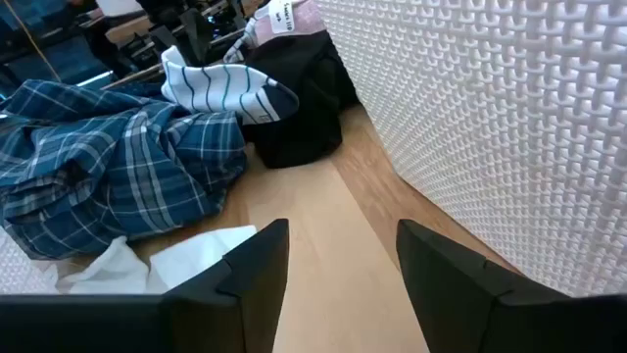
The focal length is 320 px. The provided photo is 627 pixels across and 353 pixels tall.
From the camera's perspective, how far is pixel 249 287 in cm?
6.2

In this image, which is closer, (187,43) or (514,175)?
(514,175)

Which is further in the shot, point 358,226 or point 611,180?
point 358,226

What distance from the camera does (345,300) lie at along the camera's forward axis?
19.4cm

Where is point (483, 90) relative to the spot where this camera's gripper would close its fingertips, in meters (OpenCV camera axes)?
(0.049, -0.051, 0.002)

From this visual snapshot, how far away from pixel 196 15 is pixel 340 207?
0.431 metres

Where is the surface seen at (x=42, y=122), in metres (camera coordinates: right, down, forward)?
(-0.236, -0.050, 0.270)

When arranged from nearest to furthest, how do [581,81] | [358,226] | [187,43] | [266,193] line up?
[581,81], [358,226], [266,193], [187,43]

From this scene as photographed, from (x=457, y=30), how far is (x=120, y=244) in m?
0.287

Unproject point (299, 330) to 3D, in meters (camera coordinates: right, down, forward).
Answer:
(-0.010, 0.090, 0.189)

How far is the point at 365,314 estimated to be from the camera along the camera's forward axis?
184mm

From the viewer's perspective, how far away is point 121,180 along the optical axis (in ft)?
0.834

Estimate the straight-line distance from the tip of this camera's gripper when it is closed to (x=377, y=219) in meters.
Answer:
0.123

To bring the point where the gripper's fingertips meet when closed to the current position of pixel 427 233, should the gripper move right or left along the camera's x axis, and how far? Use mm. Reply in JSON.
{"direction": "right", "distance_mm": 22}

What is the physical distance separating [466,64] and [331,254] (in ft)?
0.486

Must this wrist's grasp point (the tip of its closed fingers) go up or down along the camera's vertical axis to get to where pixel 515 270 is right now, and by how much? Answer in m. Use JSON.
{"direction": "down", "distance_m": 0.031}

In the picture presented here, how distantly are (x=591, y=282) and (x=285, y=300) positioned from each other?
0.518 ft

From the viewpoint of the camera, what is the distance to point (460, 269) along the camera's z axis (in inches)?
2.75

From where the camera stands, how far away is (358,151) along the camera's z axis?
28.2cm

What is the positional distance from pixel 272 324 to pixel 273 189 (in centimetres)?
20.6

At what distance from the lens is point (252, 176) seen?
309mm

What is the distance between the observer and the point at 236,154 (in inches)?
11.26

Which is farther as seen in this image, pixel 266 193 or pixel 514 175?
pixel 266 193

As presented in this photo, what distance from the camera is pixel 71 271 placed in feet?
0.934

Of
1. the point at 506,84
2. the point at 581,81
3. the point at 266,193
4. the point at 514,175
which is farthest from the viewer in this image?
the point at 266,193

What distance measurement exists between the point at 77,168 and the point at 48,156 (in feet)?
0.078

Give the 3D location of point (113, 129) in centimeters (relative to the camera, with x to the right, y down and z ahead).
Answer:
(-16.7, -4.1, 25.8)
